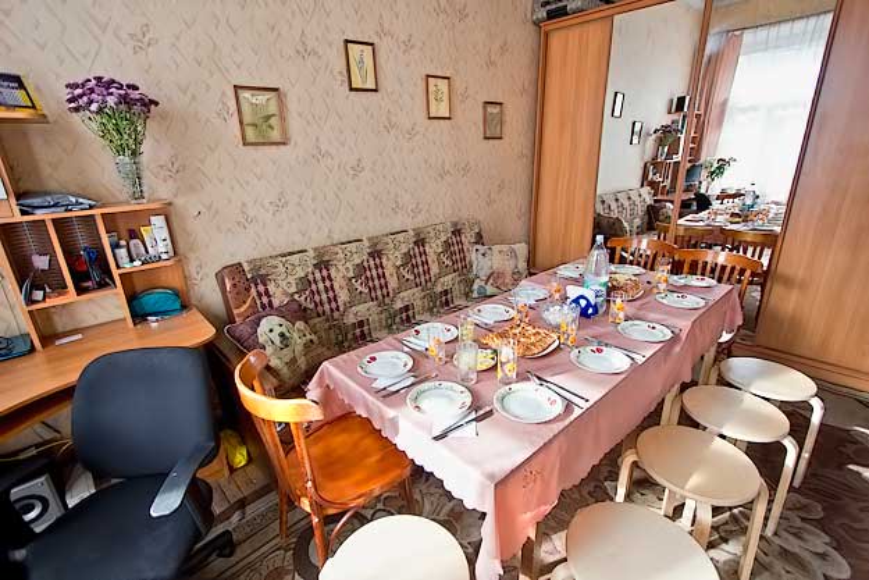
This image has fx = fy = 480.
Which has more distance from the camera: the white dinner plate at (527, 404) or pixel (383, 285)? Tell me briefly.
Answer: I think pixel (383, 285).
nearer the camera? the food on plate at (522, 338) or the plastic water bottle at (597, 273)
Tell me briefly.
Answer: That's the food on plate.
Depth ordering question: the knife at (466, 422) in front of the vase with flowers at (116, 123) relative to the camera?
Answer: yes
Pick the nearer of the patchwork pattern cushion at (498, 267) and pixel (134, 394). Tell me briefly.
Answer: That's pixel (134, 394).
